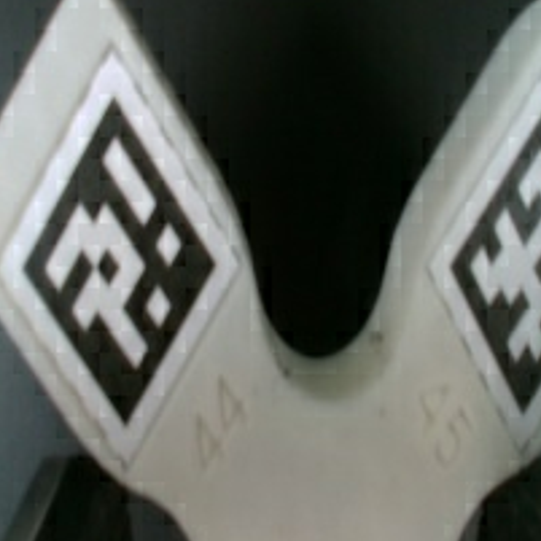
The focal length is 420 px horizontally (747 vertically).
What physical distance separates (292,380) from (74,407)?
0.105 feet

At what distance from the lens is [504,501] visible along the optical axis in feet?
0.22

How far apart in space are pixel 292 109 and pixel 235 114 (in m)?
0.01

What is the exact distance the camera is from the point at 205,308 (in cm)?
6.3

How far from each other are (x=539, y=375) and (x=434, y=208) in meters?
0.02

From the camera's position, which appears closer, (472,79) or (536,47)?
(536,47)

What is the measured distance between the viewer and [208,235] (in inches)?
2.41

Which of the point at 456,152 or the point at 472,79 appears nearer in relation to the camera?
the point at 456,152

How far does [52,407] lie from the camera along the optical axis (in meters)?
0.10

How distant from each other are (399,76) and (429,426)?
0.05 m

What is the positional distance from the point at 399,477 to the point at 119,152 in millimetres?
52

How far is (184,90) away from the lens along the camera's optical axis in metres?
0.10

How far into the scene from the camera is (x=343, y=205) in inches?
4.03

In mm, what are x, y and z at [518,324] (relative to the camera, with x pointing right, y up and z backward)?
(41, -5, -69)

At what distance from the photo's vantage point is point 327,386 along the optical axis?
7.1 centimetres

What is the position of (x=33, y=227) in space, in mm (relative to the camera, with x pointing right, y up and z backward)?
(-32, 3, -58)

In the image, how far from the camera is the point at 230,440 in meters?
0.07

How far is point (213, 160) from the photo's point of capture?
0.10 metres

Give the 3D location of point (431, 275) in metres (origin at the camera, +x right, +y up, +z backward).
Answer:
(0.026, 0.000, -0.068)

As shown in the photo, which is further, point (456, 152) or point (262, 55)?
point (262, 55)
